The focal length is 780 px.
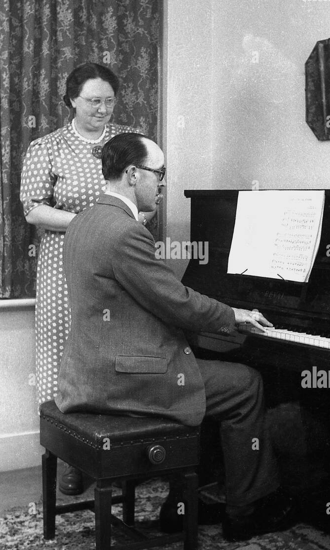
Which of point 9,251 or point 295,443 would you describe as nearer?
point 295,443

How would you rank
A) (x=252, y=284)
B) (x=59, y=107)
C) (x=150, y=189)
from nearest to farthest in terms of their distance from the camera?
(x=150, y=189), (x=252, y=284), (x=59, y=107)

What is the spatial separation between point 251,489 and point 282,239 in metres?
0.96

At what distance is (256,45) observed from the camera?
3.94m

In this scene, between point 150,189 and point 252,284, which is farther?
point 252,284

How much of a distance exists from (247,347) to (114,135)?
4.28 feet

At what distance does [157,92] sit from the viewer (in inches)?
163

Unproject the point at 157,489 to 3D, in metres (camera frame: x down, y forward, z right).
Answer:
(0.98, 3.54, -0.04)

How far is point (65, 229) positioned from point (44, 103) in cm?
76

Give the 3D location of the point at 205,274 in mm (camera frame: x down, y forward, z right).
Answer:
(-2, 3538, 185)

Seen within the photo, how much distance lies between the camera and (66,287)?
11.5ft

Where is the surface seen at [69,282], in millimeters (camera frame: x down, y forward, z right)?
(27, 2638, -323)

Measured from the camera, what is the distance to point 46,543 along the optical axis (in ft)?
9.63

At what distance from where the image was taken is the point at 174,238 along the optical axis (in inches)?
167

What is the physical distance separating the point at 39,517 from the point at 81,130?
1.69m

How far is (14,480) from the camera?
373cm

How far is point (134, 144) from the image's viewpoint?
2.57 m

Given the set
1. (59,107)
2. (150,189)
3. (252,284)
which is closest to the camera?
(150,189)

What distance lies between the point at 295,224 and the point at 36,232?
4.69ft

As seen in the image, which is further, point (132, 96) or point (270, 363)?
point (132, 96)

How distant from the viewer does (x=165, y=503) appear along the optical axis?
9.99 feet

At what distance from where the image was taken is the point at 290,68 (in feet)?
12.3

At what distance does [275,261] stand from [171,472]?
96 centimetres
